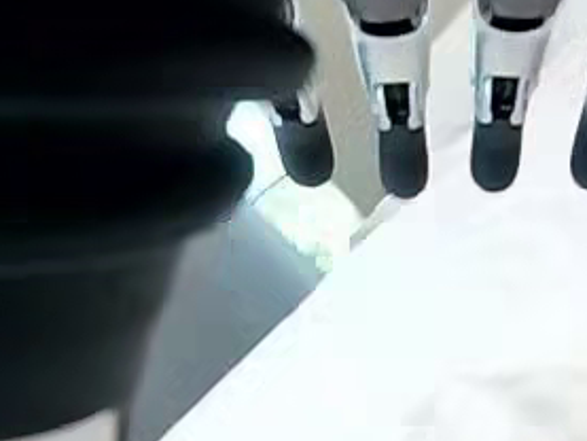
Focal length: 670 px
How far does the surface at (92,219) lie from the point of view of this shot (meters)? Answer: 0.067
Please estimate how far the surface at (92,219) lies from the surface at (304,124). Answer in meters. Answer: 0.124
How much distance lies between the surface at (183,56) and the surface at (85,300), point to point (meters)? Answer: 0.026
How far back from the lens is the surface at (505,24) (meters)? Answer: 0.162
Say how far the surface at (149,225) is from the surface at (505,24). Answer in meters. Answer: 0.122
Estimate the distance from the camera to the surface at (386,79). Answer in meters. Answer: 0.181
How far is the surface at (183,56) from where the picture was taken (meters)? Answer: 0.068
